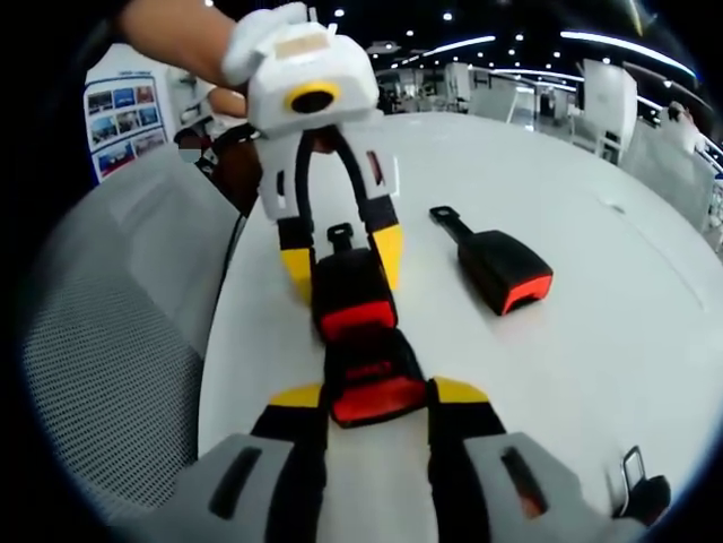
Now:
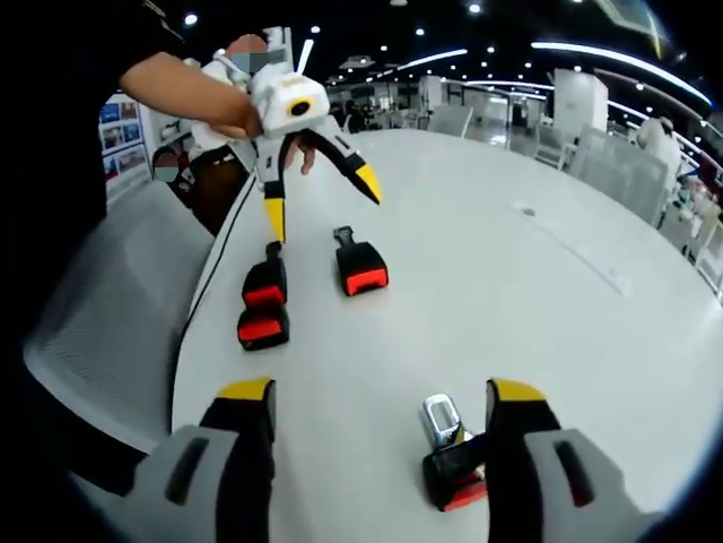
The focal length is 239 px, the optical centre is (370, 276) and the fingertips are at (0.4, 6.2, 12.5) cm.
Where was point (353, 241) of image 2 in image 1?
[468, 229]
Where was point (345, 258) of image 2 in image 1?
[488, 255]
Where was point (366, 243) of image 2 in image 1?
[498, 233]
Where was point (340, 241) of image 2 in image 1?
[455, 227]
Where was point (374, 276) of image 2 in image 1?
[539, 285]
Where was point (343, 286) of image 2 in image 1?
[489, 298]
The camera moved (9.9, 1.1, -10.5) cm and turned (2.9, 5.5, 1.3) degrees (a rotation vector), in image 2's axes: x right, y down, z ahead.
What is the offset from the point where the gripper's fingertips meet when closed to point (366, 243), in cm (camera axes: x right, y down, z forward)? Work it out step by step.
In image 1: (498, 233)
Lens distortion: too large to triangulate
Depth by eye ≈ 29.1 cm
Right of the camera = (x − centre x) × depth / focal length = (366 − 370) × 29.1 / 239 = -0.5 cm
Down from the camera = (y − centre y) × depth / focal length = (243 − 276) × 29.1 / 239 = -4.0 cm
From the fingertips = (right, down, depth) − fingertips = (-0.5, -4.0, 29.1) − (0.4, 6.2, 12.5) = (-0.9, -10.2, 16.6) cm
Between the fingers? no
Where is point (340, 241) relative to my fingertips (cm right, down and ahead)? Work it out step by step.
In image 1: (455, 227)
Lens distortion: small
Corrected for the turn = (455, 227) rotated by (-2.9, -5.5, -1.3) degrees = (428, 239)
Parallax in x = 428 − 340 = 88 px
Pixels from centre = 428 − 370 = 58 px
Depth = (focal length × move right − pixels from centre × move ahead) / parallax = (239 × 9.9 − 58 × (-10.5)) / 88 = (2366.1 − (-609)) / 88 = 2975.1 / 88 = 33.8 cm
Right of the camera = (x − centre x) × depth / focal length = (340 − 370) × 33.8 / 239 = -4.2 cm
Down from the camera = (y − centre y) × depth / focal length = (241 − 276) × 33.8 / 239 = -4.9 cm
From the fingertips = (right, down, depth) − fingertips = (-4.2, -4.9, 33.8) − (0.4, 6.2, 12.5) = (-4.6, -11.1, 21.3) cm
Between the fingers? no
